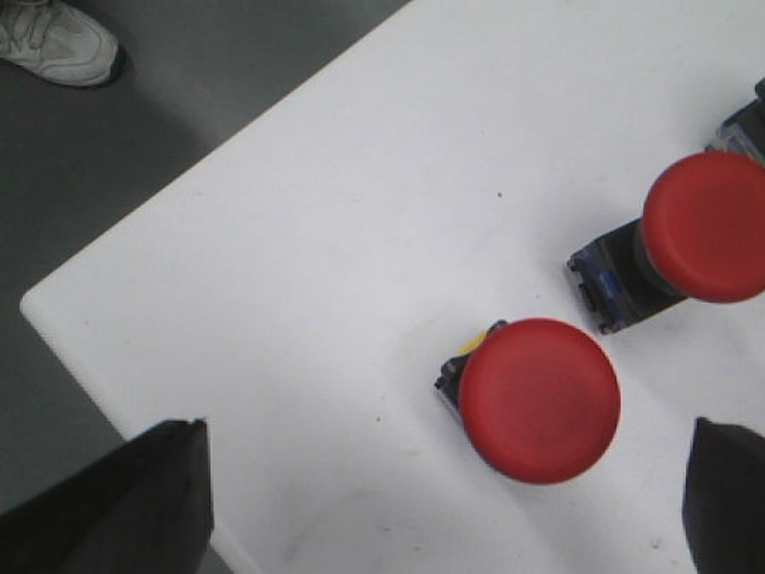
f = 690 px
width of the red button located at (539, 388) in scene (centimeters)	4
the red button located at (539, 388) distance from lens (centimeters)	16
